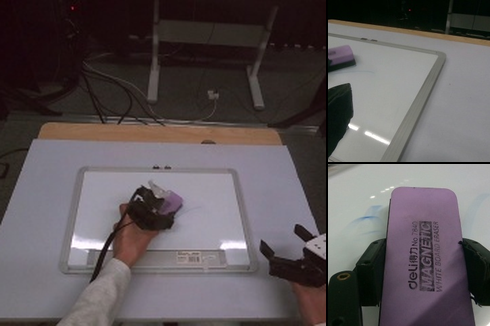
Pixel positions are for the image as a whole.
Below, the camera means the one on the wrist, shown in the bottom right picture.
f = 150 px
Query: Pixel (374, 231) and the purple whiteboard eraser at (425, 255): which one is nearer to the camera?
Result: The purple whiteboard eraser at (425, 255) is the nearer one.
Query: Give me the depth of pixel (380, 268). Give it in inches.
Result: Approximately 3.0 in.
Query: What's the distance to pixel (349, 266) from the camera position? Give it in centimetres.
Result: Pixel (349, 266) sits about 11.6 cm away.
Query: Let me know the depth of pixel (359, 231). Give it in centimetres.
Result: 12.9 cm, roughly.
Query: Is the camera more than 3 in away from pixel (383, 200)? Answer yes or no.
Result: Yes
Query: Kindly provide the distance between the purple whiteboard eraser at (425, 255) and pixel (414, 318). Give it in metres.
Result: approx 0.033 m
